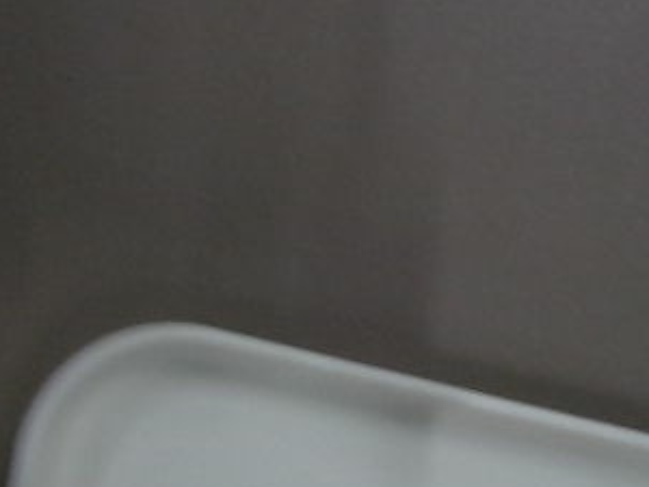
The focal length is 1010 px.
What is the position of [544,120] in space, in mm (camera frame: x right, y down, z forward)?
(51, -29, 233)

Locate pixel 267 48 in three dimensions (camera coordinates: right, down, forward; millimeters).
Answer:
(-13, -43, 231)

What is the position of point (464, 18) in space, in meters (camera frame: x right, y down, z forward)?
(0.032, -0.051, 0.234)

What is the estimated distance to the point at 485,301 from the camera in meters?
0.230

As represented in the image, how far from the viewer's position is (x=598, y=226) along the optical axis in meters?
0.233

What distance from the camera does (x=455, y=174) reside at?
0.759 ft

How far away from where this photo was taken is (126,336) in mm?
217

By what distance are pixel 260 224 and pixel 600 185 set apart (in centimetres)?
7.9

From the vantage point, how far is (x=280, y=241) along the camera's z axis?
0.749 ft

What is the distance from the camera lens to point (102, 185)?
0.227 metres

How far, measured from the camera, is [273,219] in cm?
22.9

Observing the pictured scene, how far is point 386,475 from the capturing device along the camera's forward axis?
0.224 metres

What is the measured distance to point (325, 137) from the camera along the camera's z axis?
0.230 meters

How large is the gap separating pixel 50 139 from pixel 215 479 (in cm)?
8.3

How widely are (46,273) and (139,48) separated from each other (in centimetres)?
5.4

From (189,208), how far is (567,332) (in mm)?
91

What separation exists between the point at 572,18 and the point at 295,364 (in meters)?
0.103

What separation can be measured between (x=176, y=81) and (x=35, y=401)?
7.7 cm
